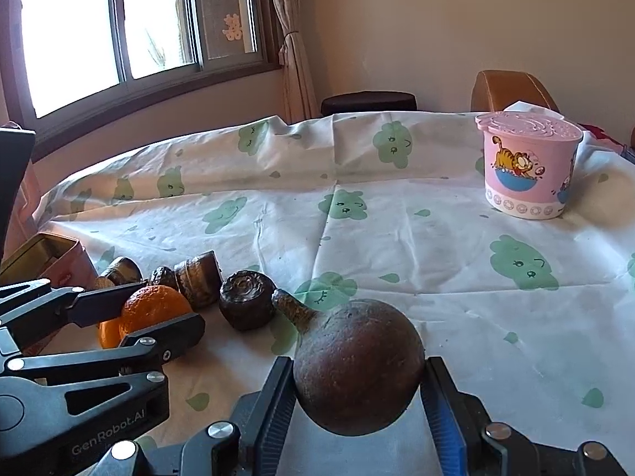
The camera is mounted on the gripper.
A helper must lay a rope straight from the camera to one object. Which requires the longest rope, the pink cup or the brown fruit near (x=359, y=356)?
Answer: The pink cup
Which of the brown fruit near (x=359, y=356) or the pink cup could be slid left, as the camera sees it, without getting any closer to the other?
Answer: The brown fruit
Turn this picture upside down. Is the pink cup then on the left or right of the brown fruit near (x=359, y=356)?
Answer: Left
